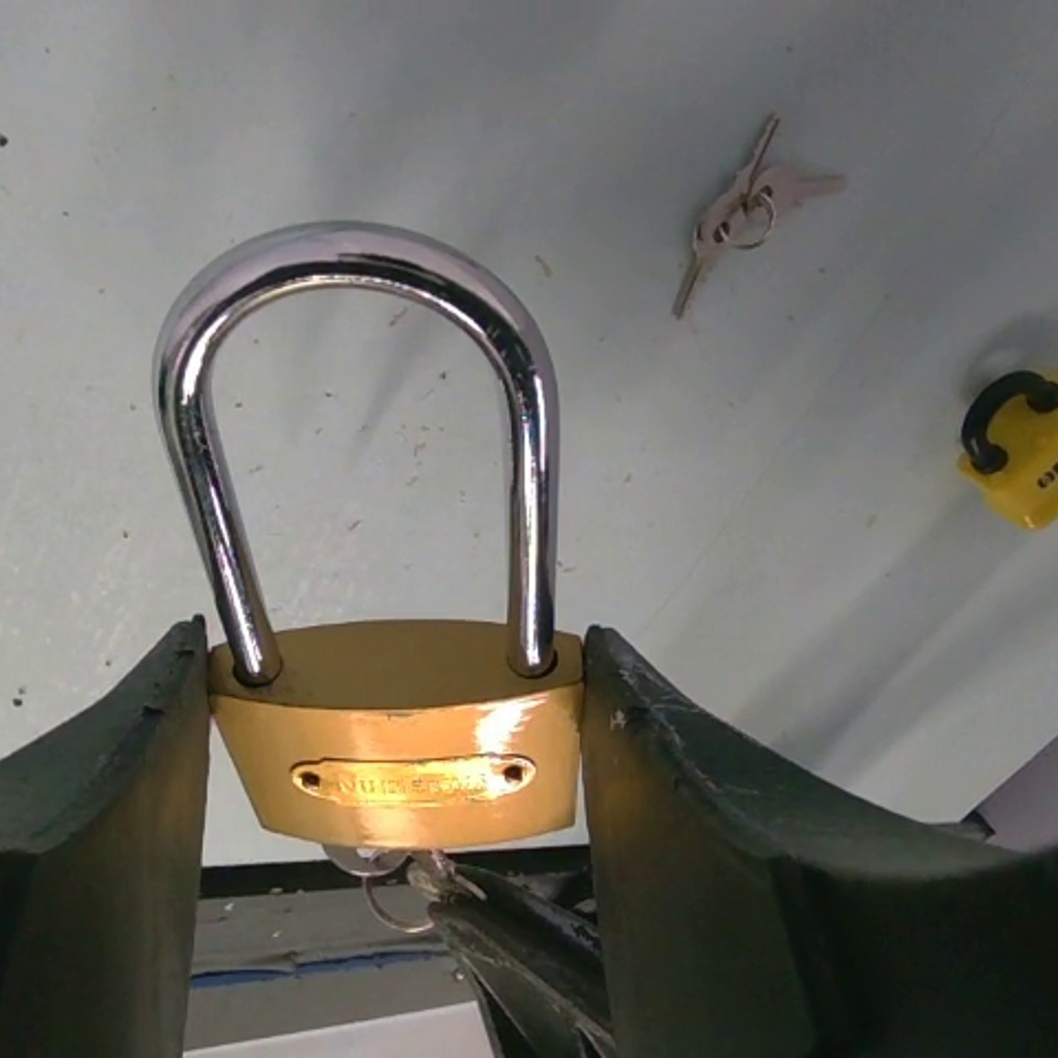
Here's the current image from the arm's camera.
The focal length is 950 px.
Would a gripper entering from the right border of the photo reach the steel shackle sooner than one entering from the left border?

no

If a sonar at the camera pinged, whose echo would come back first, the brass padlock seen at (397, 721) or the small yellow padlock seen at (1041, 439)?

the brass padlock

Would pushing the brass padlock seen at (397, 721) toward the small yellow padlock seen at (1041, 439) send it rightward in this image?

yes

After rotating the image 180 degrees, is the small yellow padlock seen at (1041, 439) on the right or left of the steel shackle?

left

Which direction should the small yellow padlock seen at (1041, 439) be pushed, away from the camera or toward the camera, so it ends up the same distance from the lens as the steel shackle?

toward the camera

